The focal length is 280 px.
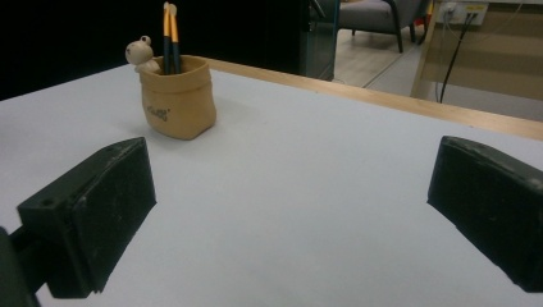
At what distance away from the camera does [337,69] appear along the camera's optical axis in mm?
2612

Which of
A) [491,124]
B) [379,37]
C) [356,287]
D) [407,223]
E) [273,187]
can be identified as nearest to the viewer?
[356,287]

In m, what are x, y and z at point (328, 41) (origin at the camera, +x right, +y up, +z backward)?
(0.392, 0.766, -1.901)

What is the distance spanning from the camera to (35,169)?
284 mm

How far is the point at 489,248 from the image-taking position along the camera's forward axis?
69 mm

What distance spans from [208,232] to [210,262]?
2.7 centimetres

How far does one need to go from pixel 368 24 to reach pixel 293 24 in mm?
2038

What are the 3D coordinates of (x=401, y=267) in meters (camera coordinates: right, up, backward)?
(0.085, -0.075, -0.180)

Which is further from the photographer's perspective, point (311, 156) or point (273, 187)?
point (311, 156)

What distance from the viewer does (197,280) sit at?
0.584 feet

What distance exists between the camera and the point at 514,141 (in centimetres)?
29.5

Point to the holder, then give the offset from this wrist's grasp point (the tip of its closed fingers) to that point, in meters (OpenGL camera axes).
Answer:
[176,96], offset (-0.107, 0.065, -0.176)

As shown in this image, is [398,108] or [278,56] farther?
[278,56]

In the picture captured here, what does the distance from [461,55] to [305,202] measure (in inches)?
55.06

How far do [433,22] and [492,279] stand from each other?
141.8cm

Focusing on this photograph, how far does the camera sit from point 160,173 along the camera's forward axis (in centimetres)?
27.2

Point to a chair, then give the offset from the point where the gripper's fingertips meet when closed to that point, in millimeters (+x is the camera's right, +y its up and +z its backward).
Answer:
(377, 15), offset (1132, 1488, -2869)

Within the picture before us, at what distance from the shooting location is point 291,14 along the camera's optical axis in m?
1.428

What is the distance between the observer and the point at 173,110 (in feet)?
0.975
